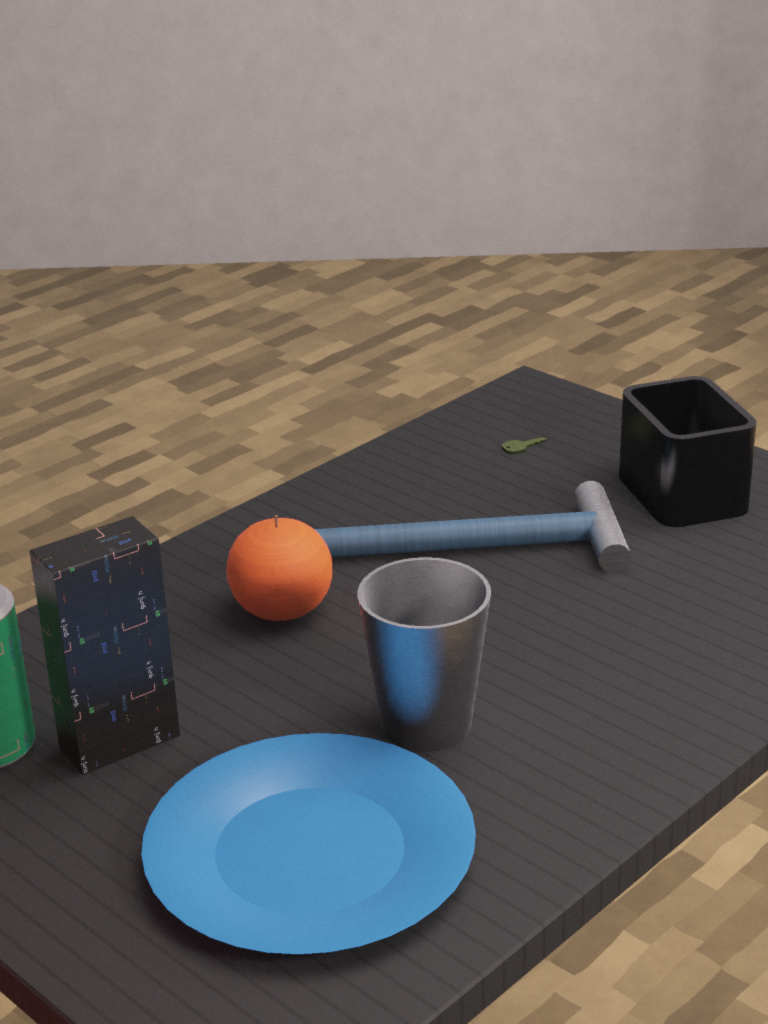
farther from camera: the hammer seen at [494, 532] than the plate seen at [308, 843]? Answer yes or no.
Yes

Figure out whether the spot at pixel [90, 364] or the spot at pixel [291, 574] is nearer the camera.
The spot at pixel [291, 574]

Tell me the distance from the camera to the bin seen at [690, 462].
~140 cm

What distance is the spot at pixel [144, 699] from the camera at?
~116 cm

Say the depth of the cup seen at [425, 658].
~112 cm

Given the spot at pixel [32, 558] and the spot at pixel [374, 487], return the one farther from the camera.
The spot at pixel [374, 487]

